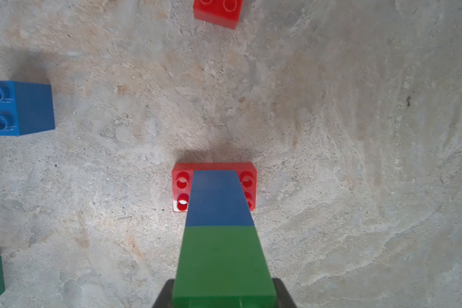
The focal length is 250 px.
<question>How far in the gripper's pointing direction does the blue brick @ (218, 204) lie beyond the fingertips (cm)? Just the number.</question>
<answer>4.1</answer>
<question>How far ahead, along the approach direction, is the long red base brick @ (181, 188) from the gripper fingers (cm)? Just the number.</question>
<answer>9.3</answer>
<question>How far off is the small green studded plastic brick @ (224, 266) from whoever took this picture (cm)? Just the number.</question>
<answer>8.5</answer>
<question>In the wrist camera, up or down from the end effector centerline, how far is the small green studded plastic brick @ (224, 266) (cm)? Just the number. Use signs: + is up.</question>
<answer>1.5</answer>
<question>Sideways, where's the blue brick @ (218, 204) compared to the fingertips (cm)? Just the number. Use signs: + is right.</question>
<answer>-0.4</answer>
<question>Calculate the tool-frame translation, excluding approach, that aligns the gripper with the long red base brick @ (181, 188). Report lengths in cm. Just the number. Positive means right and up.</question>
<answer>(-3.3, -2.6)</answer>
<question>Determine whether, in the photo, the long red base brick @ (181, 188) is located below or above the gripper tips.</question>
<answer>above</answer>
